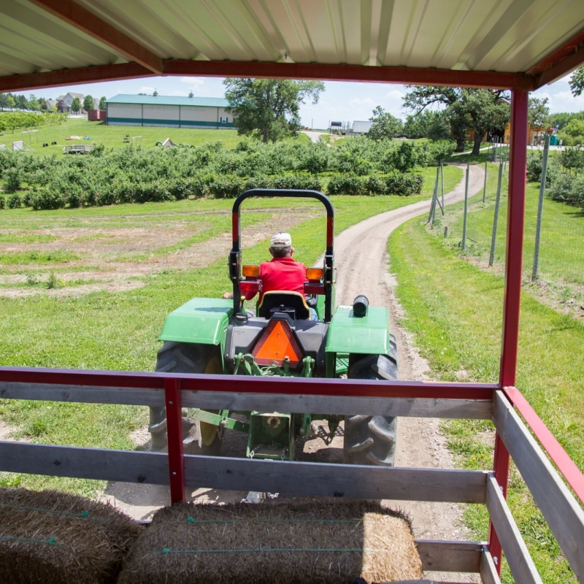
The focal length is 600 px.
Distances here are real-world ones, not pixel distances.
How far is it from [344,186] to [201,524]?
2910 centimetres

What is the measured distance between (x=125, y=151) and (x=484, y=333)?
3607 centimetres

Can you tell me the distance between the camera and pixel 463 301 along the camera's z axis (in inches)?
391

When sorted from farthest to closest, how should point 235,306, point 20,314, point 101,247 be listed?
point 101,247 > point 20,314 > point 235,306

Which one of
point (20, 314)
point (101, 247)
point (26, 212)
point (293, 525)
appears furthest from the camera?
point (26, 212)

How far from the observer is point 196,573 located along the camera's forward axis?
8.02ft

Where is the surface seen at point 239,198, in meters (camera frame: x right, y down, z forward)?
(-0.41, -0.73, 4.64)

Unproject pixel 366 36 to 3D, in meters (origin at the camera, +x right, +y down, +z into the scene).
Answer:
(0.35, -1.19, 2.79)

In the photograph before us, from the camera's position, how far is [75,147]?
5684 cm

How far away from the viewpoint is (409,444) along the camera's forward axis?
16.6ft

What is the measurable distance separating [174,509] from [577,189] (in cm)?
1586

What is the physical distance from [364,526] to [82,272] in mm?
12049

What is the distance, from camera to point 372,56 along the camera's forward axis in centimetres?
308

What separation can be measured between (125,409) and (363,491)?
11.1ft

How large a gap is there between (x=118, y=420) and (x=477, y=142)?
42.4 metres

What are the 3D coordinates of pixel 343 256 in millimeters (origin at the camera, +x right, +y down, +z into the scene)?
(1308, -900, 15188)

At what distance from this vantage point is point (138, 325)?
866 centimetres

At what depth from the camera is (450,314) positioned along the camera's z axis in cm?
915

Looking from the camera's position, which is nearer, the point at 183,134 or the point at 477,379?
the point at 477,379

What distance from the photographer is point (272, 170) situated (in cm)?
3534

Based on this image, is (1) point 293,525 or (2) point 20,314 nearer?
(1) point 293,525

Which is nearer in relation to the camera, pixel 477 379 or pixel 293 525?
pixel 293 525

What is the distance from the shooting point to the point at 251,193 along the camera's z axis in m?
4.91
